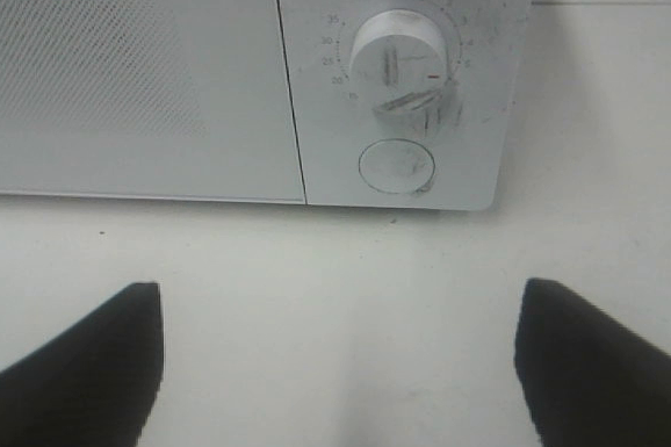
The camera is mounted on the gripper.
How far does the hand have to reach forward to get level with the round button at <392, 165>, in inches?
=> 5.9
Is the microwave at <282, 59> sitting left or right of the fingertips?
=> left
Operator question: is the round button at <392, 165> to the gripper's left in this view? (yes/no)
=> no
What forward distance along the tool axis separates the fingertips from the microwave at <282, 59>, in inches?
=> 5.4
